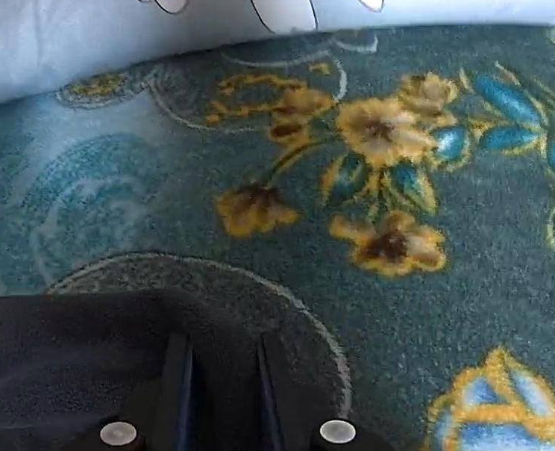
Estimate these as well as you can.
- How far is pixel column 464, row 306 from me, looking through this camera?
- 15.0 cm or so.
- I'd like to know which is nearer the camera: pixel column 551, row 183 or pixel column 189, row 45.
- Pixel column 551, row 183, I think.
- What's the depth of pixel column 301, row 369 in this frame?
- That's 14.6 cm.
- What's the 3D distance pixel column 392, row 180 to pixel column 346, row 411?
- 9.2 cm
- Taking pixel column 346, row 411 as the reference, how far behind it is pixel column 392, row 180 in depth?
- Pixel column 392, row 180 is farther by 4.5 cm.
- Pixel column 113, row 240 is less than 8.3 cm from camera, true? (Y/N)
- N
